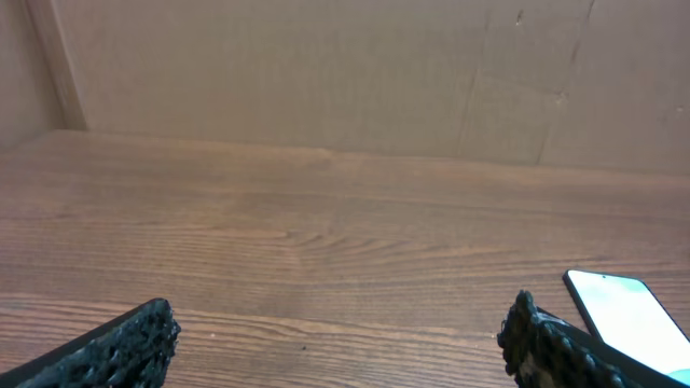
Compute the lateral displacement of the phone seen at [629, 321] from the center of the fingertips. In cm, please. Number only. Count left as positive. -25
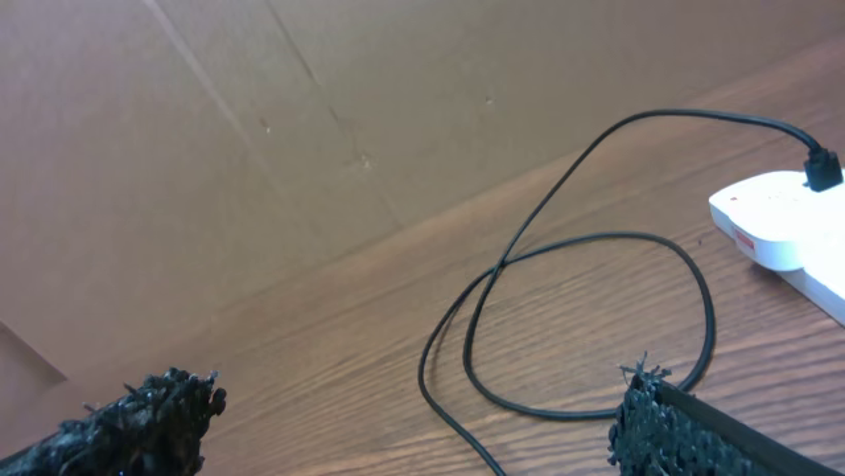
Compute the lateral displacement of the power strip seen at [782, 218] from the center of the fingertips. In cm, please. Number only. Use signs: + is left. -21
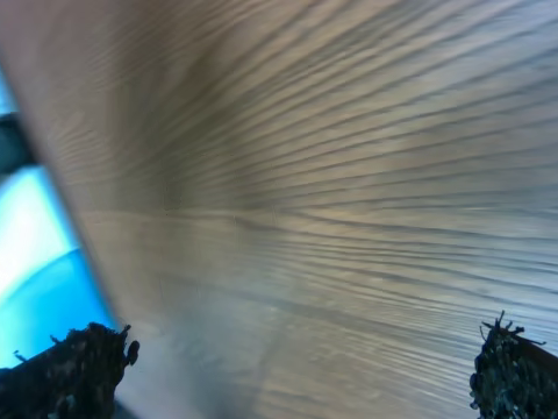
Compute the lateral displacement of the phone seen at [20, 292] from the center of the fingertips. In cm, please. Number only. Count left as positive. +12
